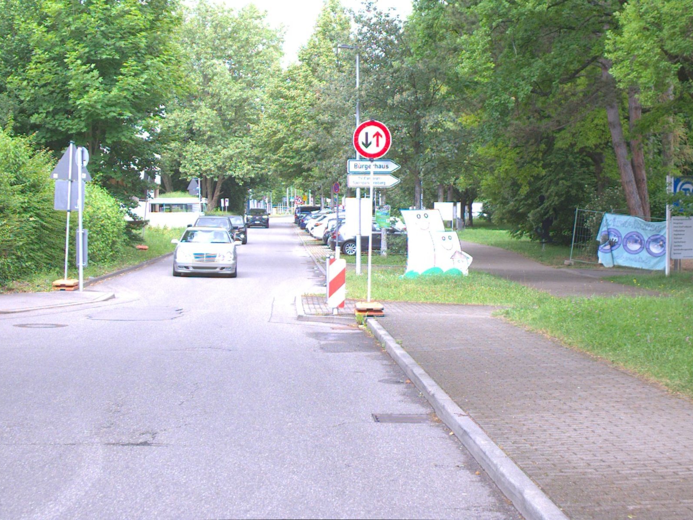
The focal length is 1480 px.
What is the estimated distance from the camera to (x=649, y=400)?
11.9 meters

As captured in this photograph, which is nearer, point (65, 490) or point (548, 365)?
point (65, 490)

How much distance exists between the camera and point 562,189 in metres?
60.4

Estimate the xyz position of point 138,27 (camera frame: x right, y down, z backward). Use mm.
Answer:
(-6160, -6849, -43894)

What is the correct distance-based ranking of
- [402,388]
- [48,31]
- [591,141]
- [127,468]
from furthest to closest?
1. [591,141]
2. [48,31]
3. [402,388]
4. [127,468]

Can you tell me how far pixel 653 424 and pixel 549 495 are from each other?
9.31 ft

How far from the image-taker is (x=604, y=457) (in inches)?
362

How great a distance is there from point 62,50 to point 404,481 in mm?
37307

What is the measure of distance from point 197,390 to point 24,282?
54.8 feet

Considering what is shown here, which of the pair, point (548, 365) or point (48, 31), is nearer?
point (548, 365)

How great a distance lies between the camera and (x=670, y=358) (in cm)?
1394

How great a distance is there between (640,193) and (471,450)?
141 feet

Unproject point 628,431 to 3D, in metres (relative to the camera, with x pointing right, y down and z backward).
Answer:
(1.94, 1.17, -10.24)

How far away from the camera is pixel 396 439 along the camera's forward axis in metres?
10.7

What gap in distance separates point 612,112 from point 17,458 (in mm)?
46028

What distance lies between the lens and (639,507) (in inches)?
301

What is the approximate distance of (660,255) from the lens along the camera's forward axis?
50876mm

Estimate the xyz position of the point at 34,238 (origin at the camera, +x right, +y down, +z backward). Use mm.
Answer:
(-6369, -422, -30162)

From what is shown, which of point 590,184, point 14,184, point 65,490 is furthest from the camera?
point 590,184

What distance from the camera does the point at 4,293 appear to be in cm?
2852

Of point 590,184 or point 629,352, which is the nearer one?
point 629,352

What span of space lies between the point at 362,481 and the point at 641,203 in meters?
44.5

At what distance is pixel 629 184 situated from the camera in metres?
58.3
